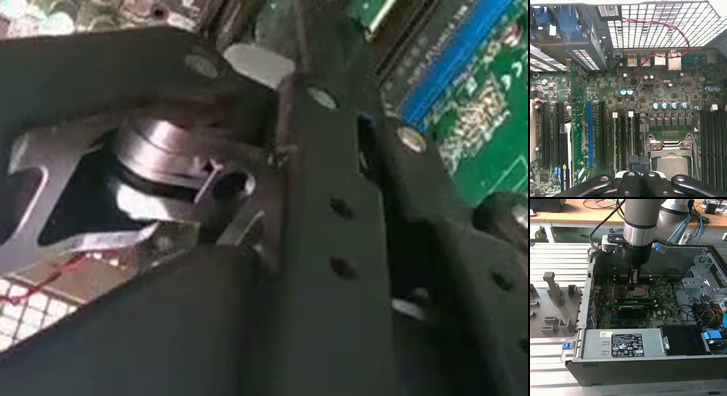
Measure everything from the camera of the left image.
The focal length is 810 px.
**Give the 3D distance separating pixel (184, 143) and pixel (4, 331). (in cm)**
15.3 cm.

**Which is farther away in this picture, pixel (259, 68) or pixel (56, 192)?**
Pixel (259, 68).

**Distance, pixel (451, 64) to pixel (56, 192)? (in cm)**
15.6 cm.

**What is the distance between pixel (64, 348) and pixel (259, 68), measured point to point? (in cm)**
7.4 cm.

